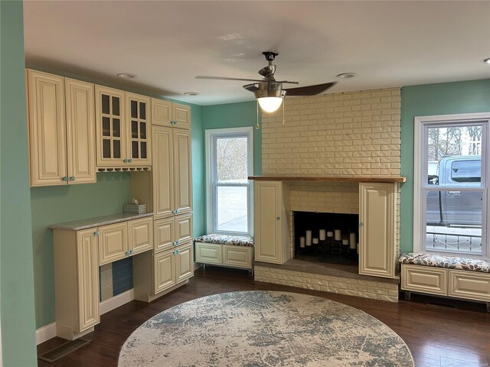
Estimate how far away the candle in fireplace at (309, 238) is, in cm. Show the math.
Opposite edges: (308, 229), (308, 245)
True span ≈ 22.7 cm
Span in pixels = 245 − 229 = 16 px
Focal length ≈ 370 px
Depth = focal length × true span / span in pixels = 370 × 22.7 / 16 = 524.9 cm
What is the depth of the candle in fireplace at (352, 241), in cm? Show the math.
Opposite edges: (352, 232), (352, 249)
True span ≈ 22.6 cm
Span in pixels = 249 − 232 = 17 px
Depth = focal length × true span / span in pixels = 370 × 22.6 / 17 = 491.9 cm
